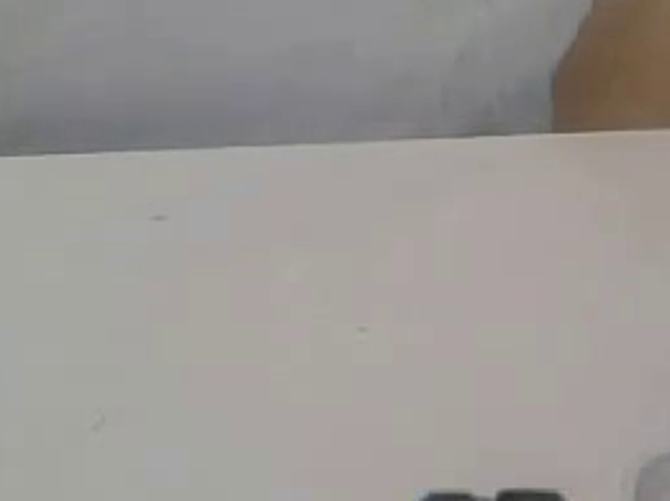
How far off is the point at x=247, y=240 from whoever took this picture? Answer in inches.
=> 23.7 inches, roughly.
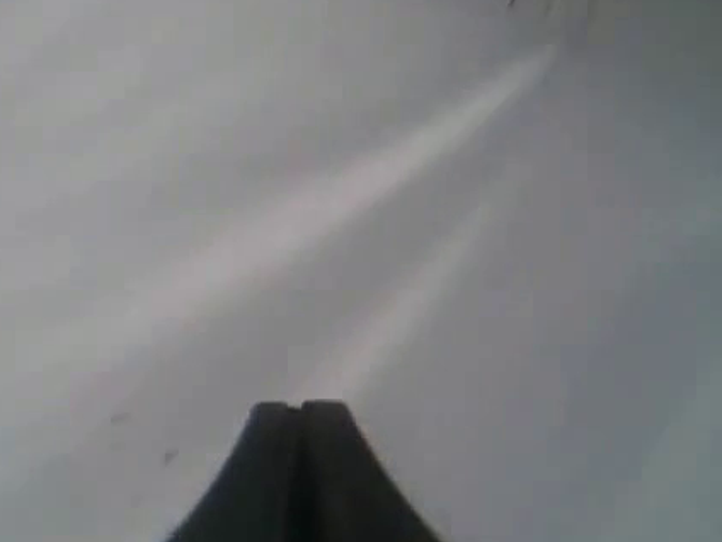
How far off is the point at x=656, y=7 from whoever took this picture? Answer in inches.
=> 36.8 inches, roughly.
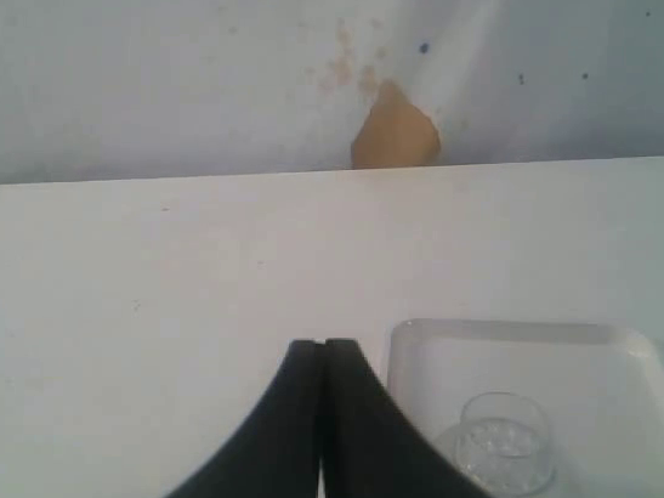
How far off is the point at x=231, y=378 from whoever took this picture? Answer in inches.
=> 16.5 inches, roughly.
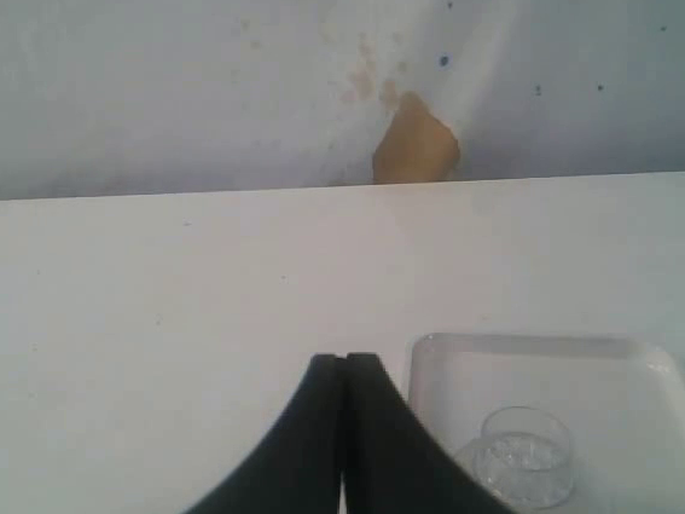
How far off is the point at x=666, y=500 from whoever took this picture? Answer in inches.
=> 12.5 inches, roughly.
